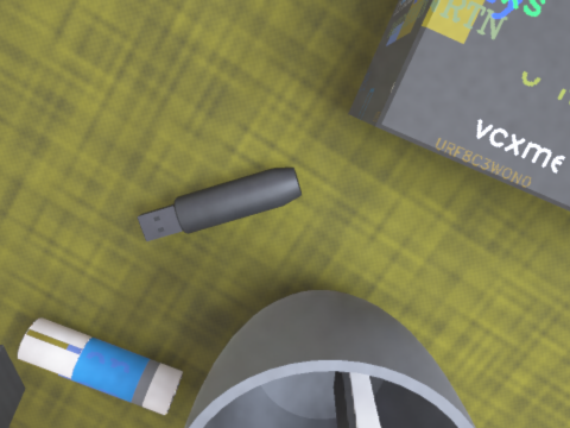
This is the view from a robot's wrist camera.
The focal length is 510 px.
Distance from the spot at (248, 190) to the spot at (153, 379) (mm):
68
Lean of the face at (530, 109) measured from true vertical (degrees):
90
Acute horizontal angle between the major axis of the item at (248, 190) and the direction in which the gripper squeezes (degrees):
17
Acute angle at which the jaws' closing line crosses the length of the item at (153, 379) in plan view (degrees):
22
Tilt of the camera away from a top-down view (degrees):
13
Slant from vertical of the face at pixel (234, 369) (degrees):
1
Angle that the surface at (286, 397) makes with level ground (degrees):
0
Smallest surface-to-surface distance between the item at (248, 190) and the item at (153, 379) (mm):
39
